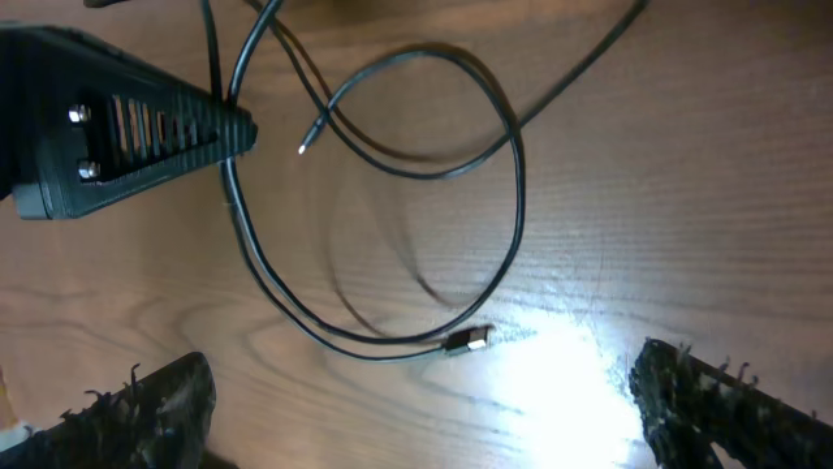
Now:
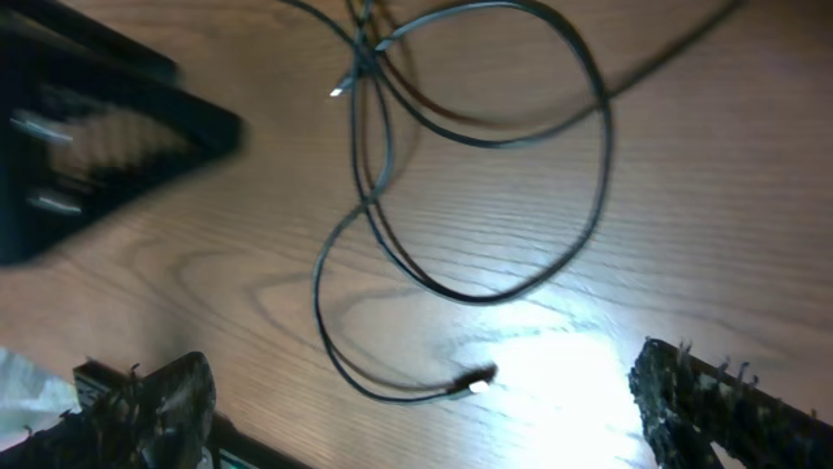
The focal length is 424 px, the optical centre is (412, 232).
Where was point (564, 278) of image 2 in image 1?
[509, 289]
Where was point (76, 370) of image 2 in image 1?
hidden
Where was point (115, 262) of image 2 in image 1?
[122, 324]
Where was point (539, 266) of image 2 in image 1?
[486, 281]
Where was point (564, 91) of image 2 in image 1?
[482, 125]
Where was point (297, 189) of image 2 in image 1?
[274, 237]
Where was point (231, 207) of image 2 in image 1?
[219, 260]
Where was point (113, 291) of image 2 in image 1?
[122, 352]
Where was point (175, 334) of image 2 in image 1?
hidden
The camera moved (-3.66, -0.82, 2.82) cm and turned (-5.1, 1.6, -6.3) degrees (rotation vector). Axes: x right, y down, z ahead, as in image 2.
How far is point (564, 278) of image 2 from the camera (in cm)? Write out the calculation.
Match in image 1: (509, 289)
Lens distortion: small
Without the rotation = (509, 289) rotated by (5.1, -1.6, 6.3) degrees = (491, 260)
Shift in x = 491 - 564 = -73 px
Pixels from centre = 491 - 412 = 79 px
Depth = (focal length * move right - pixels from centre * move ahead) / shift = (424 * (-3.66) - 79 * 2.82) / (-73) = (-1551.84 - 222.78) / (-73) = -1774.62 / (-73) = 24.3 cm
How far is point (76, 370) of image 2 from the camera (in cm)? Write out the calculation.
Match in image 1: hidden, so can't triangulate
Estimated depth ≈ 58.0 cm
